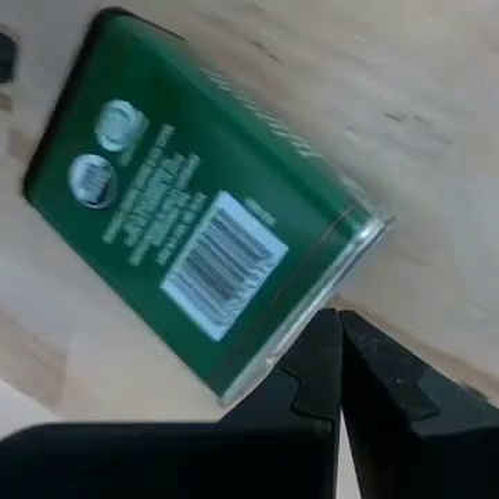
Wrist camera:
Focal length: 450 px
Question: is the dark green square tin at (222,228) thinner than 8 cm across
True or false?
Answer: True

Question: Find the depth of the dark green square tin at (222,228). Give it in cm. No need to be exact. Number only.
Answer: 10

